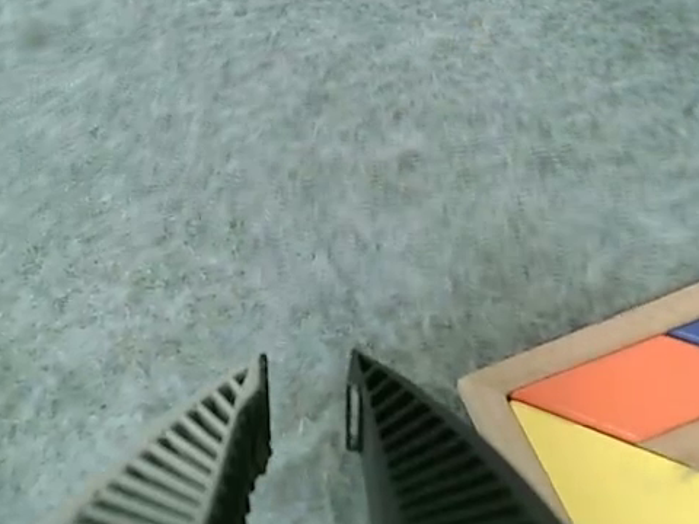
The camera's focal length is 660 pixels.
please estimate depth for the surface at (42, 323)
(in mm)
204 mm
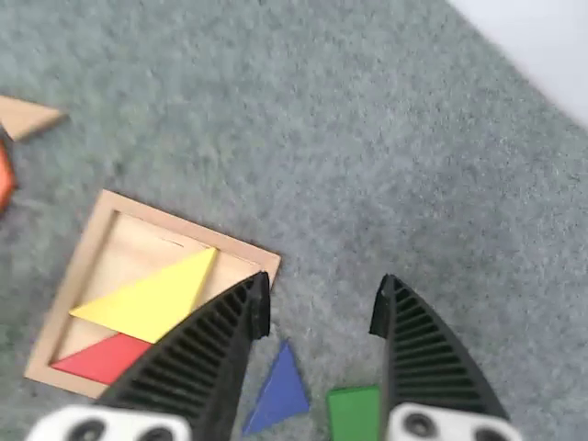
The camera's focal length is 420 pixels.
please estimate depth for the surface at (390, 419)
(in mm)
75 mm
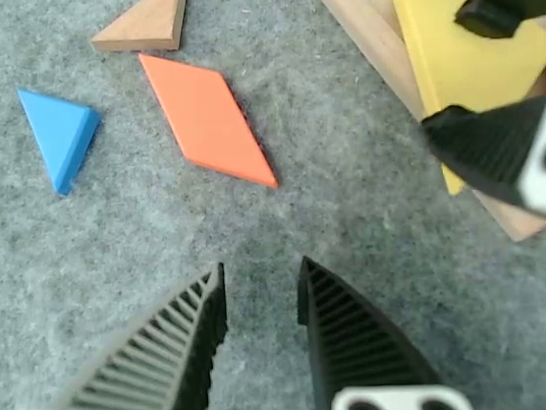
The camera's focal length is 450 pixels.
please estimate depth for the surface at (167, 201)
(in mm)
167 mm
